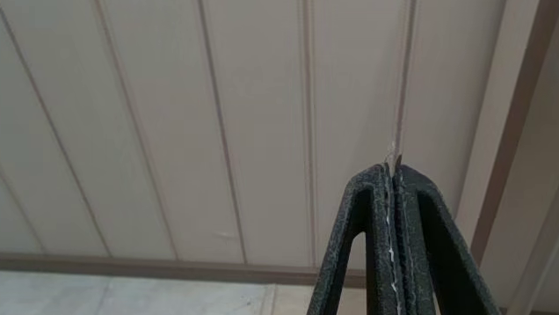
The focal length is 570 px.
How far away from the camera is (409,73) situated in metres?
0.652

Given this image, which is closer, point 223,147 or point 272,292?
point 223,147

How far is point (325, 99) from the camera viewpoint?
693mm

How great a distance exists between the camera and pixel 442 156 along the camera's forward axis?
724 millimetres

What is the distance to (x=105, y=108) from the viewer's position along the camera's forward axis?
2.437 feet

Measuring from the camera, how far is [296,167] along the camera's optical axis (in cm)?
77.3

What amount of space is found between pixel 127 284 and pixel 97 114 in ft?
1.088

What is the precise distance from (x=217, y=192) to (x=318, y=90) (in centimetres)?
23.3

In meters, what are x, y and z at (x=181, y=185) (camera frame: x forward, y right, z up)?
(0.819, -0.136, -0.041)

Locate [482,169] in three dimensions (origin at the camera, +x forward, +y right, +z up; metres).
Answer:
(0.626, 0.232, -0.013)

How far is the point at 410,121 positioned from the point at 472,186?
0.112 meters

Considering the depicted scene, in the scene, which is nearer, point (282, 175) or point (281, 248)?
point (282, 175)

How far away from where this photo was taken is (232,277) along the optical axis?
942 mm

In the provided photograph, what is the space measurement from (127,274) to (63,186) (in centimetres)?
19.9

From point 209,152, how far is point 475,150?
13.65 inches

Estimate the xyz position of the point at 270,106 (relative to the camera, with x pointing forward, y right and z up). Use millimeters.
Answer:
(709, -9, 62)

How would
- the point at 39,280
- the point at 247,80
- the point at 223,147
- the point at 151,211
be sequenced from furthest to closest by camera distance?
the point at 39,280 → the point at 151,211 → the point at 223,147 → the point at 247,80

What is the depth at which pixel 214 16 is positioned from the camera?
639 millimetres

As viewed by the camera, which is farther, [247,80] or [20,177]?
[20,177]

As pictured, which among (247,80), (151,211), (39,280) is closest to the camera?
(247,80)

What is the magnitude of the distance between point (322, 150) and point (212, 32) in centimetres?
20.6

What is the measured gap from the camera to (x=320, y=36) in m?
0.637

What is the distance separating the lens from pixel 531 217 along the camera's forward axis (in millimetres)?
710
